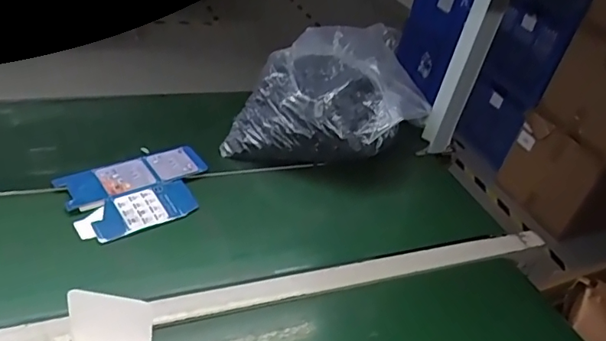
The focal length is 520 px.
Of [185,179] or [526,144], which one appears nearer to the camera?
[185,179]

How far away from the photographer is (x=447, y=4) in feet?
6.727

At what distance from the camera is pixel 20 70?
2166 millimetres

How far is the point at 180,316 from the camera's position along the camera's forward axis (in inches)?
26.39

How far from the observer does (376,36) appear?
1.046 m

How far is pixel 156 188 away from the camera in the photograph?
0.825 m

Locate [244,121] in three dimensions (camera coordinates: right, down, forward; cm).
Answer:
(-10.7, -8.9, 94.2)

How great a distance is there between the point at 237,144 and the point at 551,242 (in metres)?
1.554

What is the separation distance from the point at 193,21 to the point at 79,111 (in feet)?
6.139

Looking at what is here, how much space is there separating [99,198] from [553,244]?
1.788 meters

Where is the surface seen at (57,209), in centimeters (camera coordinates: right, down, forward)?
(-36.5, 5.9, 76.9)

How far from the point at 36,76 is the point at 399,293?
6.712 ft

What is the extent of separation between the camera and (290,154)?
0.922m

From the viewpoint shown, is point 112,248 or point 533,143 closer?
point 112,248

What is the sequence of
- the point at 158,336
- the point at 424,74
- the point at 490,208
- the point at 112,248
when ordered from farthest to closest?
the point at 424,74
the point at 490,208
the point at 112,248
the point at 158,336

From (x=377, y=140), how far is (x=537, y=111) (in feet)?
3.961

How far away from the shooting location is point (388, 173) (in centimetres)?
103.8

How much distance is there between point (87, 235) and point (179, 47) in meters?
2.081

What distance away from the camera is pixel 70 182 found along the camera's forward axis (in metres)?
0.806

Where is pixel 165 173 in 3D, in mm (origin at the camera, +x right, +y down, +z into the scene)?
(-227, 6, 854)

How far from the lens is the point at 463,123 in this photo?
7.120 ft

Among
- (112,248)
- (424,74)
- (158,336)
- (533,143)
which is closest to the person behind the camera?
(158,336)

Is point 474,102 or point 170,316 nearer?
point 170,316
